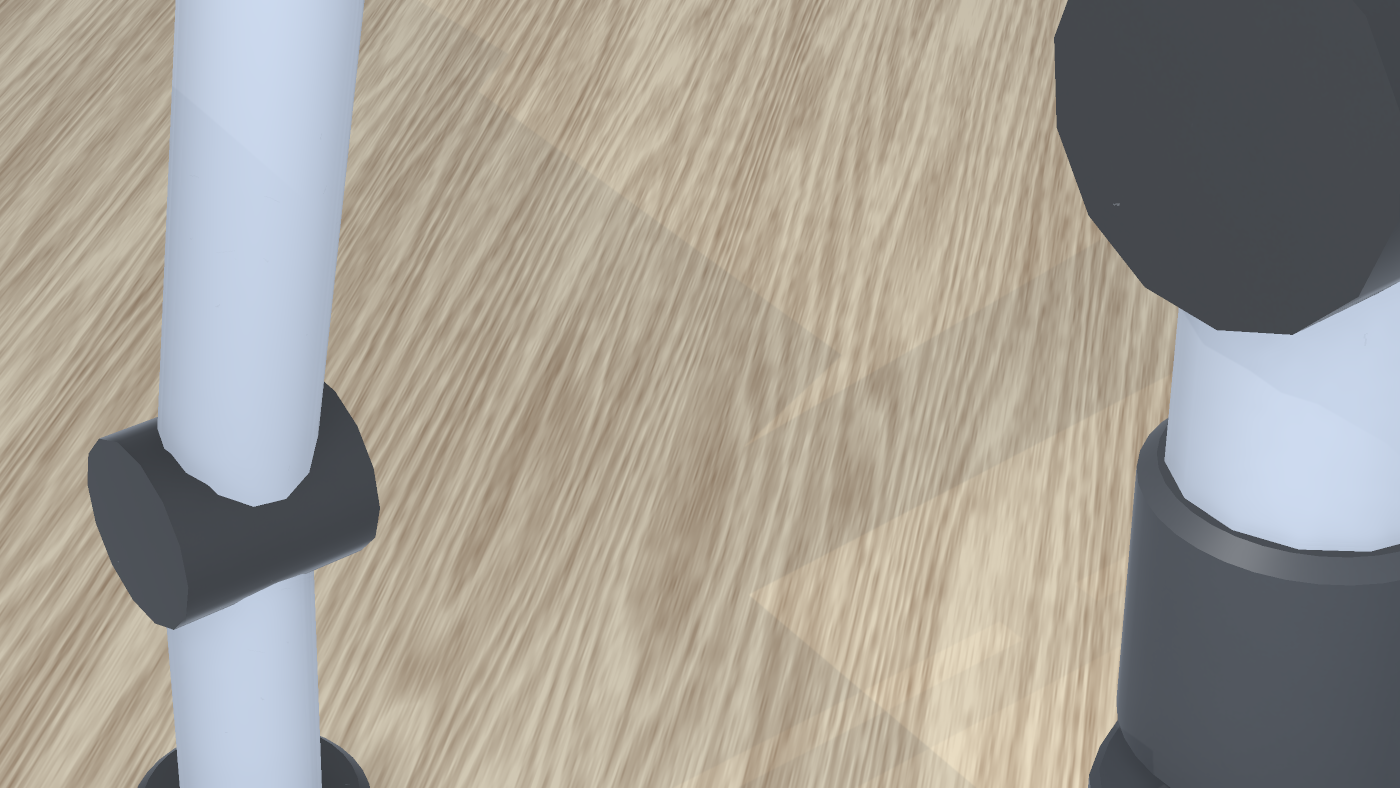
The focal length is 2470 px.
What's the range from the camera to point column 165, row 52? 133.5 centimeters or so.
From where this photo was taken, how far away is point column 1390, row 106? Point column 1390, row 106 sits about 31.4 centimeters away.
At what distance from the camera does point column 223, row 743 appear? 78.8 centimeters.
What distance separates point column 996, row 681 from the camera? That's 95.8 centimeters.
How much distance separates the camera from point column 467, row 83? Its depth is about 132.8 centimeters.
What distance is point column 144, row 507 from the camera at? The depth is 72.9 centimeters.
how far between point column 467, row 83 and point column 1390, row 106 Around 104.4 centimeters, point to point.
